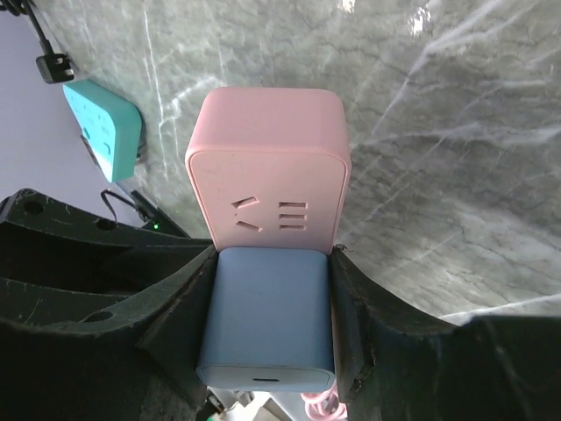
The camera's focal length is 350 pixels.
> does the camera sit more than 4.1 centimetres from the point at (x=286, y=110)
True or false?
True
> Estimate the distance that separates the point at (x=36, y=245) and the point at (x=45, y=307).
3.7 centimetres
> What distance is the point at (x=352, y=307) from the camera at?
8.2 centimetres
> i need the depth for the point at (x=36, y=245)
16.7 centimetres
> ok so the point at (x=45, y=307) and the point at (x=221, y=210), which one is further away from the camera in this shot
The point at (x=45, y=307)
> Is the point at (x=284, y=296) farther from the camera than the point at (x=526, y=239), or is it the other way around?
The point at (x=526, y=239)
